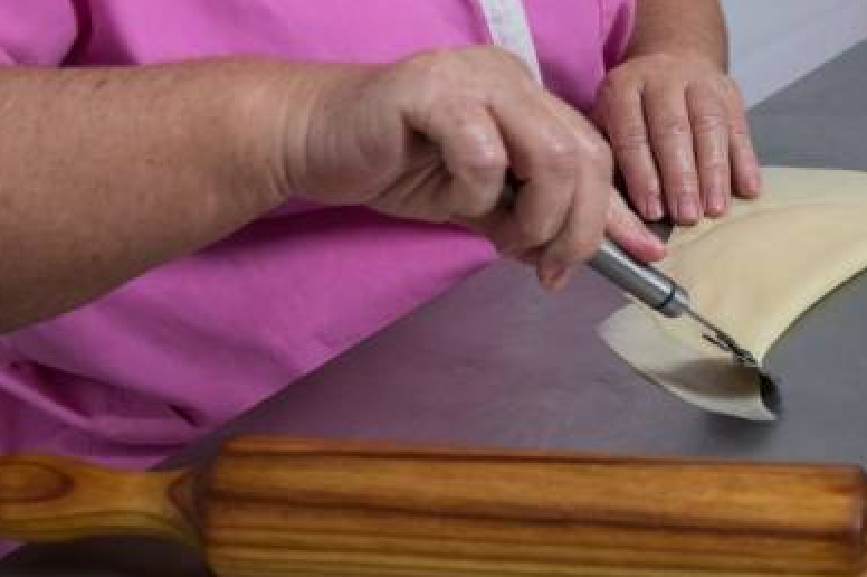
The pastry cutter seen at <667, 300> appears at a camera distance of 91.4cm.
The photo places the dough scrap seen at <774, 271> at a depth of 97.8cm.
